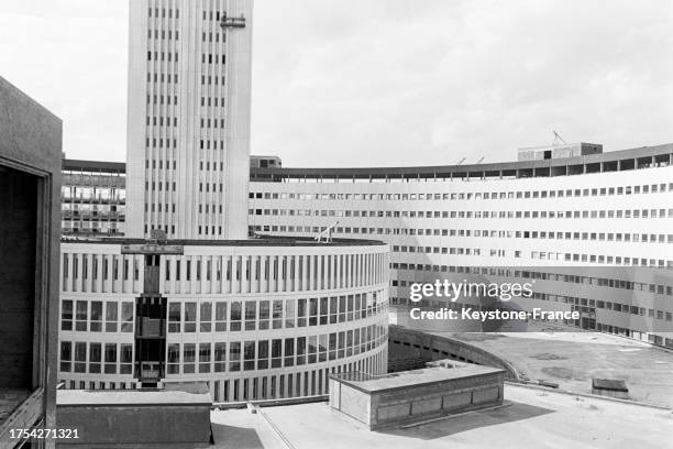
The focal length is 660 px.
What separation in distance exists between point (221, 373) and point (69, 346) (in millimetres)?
9828

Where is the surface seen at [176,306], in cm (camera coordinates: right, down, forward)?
(-1035, 530, 4256)

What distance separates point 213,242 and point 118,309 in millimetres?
7691

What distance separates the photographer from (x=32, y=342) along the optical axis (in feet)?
41.8

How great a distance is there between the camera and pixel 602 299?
2926 inches

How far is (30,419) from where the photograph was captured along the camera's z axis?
12.5 metres

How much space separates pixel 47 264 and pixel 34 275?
0.34m

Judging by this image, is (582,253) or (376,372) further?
(582,253)

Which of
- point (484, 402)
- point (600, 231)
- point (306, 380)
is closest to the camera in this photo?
point (484, 402)

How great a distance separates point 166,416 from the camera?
93.9 feet

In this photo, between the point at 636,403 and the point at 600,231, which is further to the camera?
the point at 600,231

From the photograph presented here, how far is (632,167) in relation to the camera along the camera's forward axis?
75.6 m

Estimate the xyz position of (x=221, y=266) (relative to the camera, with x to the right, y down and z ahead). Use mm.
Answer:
(-7592, 2797, 43469)

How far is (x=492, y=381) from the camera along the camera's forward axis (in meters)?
37.1

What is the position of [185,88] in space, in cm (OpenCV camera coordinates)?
(-1823, -1637, 7931)

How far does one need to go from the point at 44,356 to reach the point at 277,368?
32673 mm

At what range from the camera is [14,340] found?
1266cm

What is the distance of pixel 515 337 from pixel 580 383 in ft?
68.0

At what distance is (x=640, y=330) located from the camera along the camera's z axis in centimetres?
6944

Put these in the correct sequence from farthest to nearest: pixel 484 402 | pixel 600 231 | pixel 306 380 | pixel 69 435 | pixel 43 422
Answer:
pixel 600 231, pixel 306 380, pixel 484 402, pixel 69 435, pixel 43 422

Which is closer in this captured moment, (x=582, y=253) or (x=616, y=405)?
(x=616, y=405)

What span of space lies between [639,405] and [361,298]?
2025 cm

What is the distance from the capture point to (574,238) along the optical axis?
255 feet
